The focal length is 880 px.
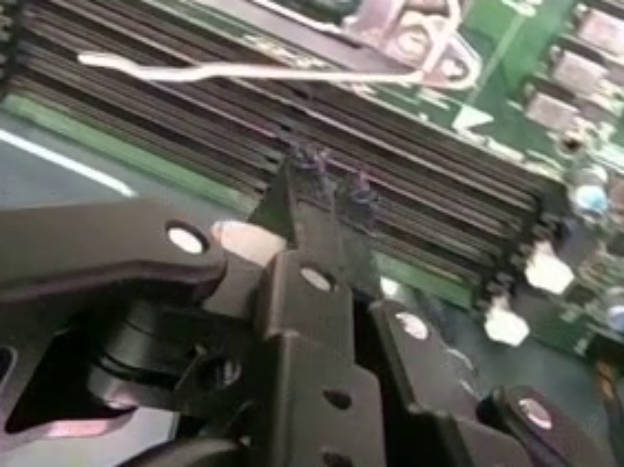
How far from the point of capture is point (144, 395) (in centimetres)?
10.8

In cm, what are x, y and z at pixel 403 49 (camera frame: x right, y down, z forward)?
(2.0, -4.0, 19.6)

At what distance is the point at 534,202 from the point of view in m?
0.214

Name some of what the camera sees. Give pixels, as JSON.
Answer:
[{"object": "thin bright wire locking lever", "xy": [204, 74]}]

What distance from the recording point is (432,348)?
0.406ft

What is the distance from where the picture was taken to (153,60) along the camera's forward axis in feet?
0.697

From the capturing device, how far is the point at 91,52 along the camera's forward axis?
0.213m

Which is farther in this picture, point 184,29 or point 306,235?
point 184,29

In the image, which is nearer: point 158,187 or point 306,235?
point 306,235

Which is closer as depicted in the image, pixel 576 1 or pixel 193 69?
pixel 576 1

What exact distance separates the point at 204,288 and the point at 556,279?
0.400ft

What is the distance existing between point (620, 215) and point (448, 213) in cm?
4.1

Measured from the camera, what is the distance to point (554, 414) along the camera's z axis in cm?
12.3

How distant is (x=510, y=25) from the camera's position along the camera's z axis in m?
0.194

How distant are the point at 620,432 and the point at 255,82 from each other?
0.124 m

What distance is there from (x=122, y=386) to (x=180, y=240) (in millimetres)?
20

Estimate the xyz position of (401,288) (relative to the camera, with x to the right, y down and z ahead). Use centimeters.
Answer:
(2.4, 1.5, 24.1)

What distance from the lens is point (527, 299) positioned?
0.216 meters
